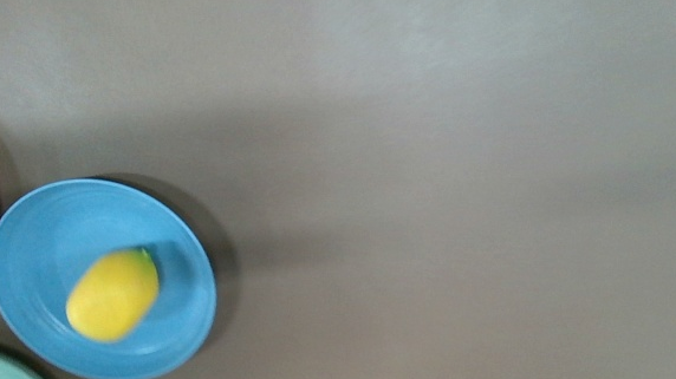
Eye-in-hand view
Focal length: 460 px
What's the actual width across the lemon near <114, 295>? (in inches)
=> 2.4 in.
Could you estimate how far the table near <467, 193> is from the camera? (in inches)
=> 16.5 in.
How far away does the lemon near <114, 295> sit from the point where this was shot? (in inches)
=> 15.0 in.
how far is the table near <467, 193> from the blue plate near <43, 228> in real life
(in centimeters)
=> 38.6 cm.
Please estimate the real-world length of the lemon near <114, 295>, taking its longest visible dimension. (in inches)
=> 3.3 in.
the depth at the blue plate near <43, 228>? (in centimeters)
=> 40.9 cm.
